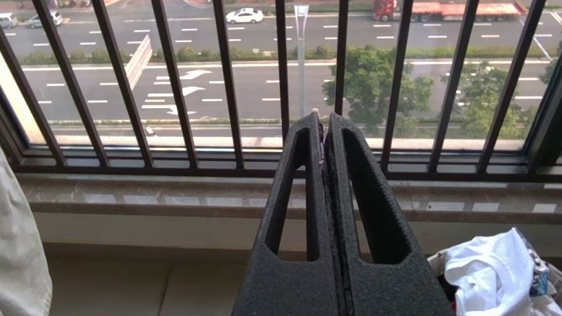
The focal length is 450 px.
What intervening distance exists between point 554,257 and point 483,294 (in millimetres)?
615

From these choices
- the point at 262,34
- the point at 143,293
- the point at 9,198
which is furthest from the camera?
the point at 143,293

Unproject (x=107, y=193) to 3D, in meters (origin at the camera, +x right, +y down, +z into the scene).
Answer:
(-0.495, 0.101, 1.285)

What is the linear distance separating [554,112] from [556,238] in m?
0.37

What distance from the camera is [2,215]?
0.72 meters

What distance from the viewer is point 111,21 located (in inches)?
41.23

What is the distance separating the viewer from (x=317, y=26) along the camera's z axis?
0.99 m

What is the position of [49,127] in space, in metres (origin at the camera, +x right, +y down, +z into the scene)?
(-0.679, -0.089, 1.310)

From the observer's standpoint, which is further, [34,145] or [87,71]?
[34,145]

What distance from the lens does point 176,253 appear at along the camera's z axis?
4.481 feet

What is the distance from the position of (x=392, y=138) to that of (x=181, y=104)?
0.57m

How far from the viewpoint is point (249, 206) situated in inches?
47.89

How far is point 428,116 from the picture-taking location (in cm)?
116.2

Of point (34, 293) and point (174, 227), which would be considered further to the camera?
point (174, 227)

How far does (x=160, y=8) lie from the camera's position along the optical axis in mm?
1004

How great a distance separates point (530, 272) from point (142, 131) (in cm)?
99.3

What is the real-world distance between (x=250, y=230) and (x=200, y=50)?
50.8cm

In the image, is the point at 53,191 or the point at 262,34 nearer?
the point at 262,34

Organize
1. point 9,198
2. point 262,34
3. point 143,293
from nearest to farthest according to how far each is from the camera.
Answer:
1. point 9,198
2. point 262,34
3. point 143,293

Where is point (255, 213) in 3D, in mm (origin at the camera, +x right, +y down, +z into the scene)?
(-68, 146, 1188)

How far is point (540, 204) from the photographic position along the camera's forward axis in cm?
117.1

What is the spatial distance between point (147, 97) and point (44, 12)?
0.31 m

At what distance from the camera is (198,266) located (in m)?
1.34
